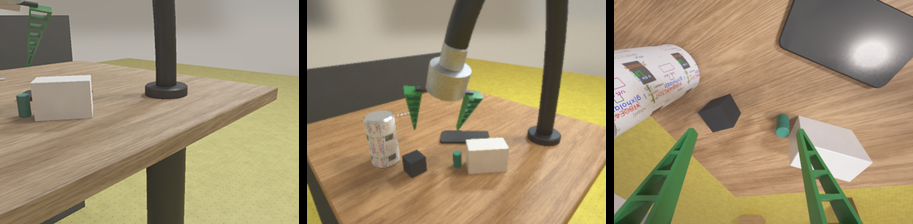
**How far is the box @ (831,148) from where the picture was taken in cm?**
I'd estimate 15.7 cm.

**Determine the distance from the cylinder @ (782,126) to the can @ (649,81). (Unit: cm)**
Approximately 15.4 cm.

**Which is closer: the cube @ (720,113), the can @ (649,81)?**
Going with the can.

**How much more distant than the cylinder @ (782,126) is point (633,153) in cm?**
Close to 153.8 cm.

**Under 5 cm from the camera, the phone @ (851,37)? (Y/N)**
N

